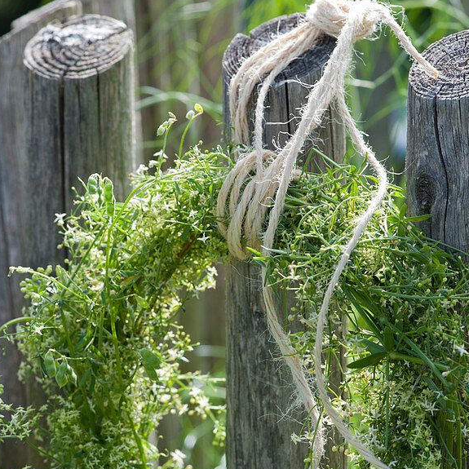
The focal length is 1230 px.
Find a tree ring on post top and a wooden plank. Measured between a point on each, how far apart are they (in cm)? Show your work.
Tree ring on post top: at (269, 34), depth ≈ 69.8 cm
Wooden plank: at (261, 354), depth ≈ 70.1 cm
Gap in the image plane ≈ 18.2 cm
Depth gap = 70.1 − 69.8 = 0.3 cm
Distance = √(gap in the image plane² + depth gap²) = √(18.2² + 0.3²) = 18.2 cm
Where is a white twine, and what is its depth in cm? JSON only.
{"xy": [249, 223], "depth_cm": 65.0}
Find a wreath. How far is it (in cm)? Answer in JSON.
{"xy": [150, 379], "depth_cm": 71.9}
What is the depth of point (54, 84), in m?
0.761
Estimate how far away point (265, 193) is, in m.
0.641
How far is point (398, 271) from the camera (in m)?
0.621
